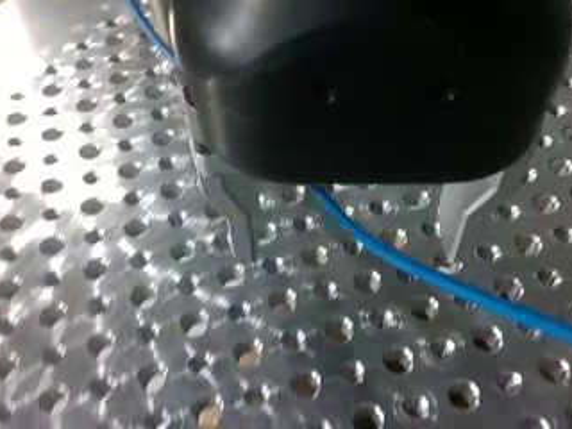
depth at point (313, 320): 16.8 cm
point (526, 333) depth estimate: 16.3 cm
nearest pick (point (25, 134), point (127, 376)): point (127, 376)
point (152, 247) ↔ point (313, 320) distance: 6.2 cm
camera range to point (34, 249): 19.1 cm
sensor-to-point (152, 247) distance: 18.9 cm
